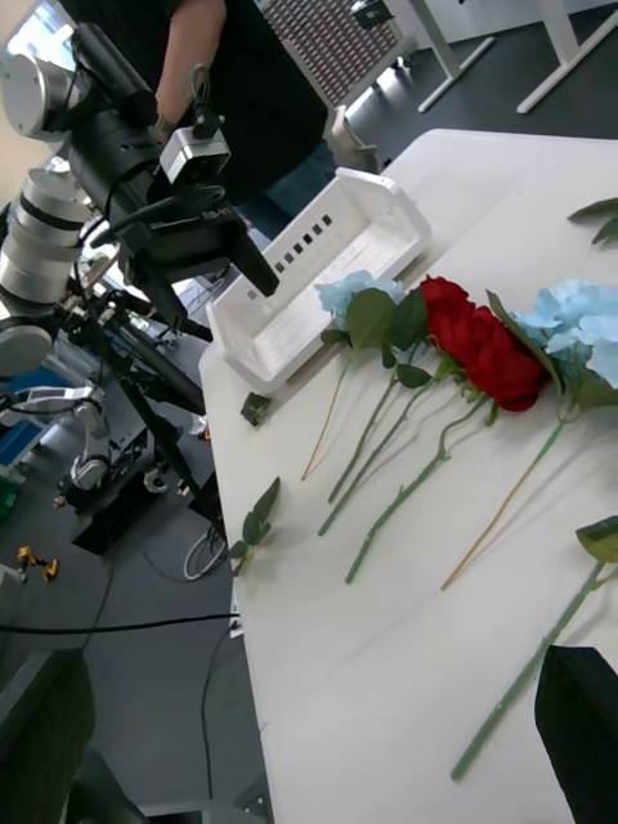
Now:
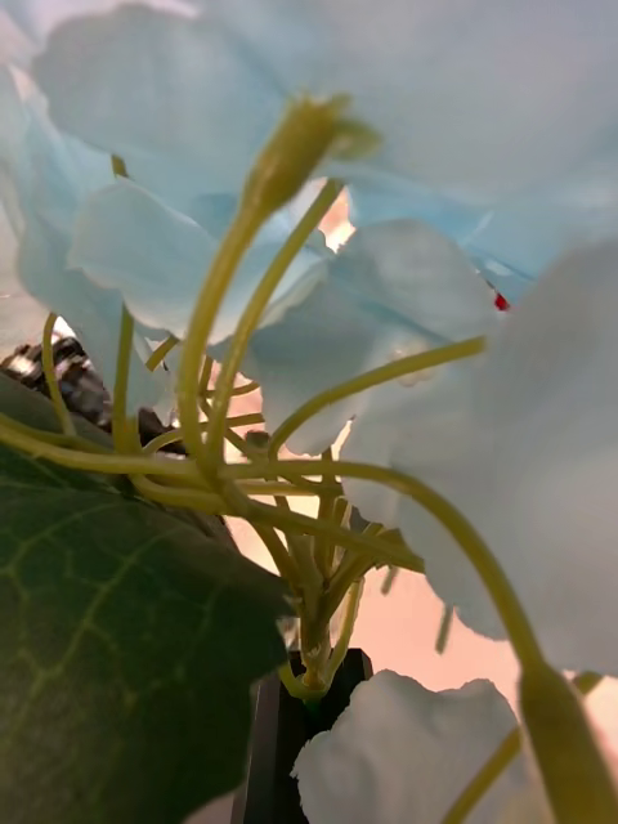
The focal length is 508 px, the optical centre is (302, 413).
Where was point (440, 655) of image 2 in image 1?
[347, 586]
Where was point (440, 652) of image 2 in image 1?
[348, 583]
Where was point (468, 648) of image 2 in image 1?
[368, 582]
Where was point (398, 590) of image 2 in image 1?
[330, 533]
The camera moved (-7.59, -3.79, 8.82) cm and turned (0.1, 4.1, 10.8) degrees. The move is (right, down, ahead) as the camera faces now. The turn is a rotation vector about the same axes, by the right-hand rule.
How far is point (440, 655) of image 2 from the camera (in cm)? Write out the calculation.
In image 1: (347, 586)
Lens distortion: small
Corrected for the turn = (347, 586) rotated by (-0.1, -4.1, -10.8) degrees = (342, 578)
Shift in x = 342 - 440 = -98 px
Pixels from centre = 342 - 302 = 40 px
Depth = (focal length * move right - pixels from centre * move ahead) / shift = (508 * (-7.59) - 40 * 8.82) / (-98) = (-3855.72 - 352.8) / (-98) = -4208.52 / (-98) = 42.9 cm
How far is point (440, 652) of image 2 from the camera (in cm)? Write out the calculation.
In image 1: (348, 583)
Lens distortion: small
Corrected for the turn = (348, 583) rotated by (-0.1, -4.1, -10.8) degrees = (343, 575)
Shift in x = 343 - 440 = -97 px
Pixels from centre = 343 - 302 = 41 px
Depth = (focal length * move right - pixels from centre * move ahead) / shift = (508 * (-7.59) - 41 * 8.82) / (-97) = (-3855.72 - 361.62) / (-97) = -4217.34 / (-97) = 43.5 cm
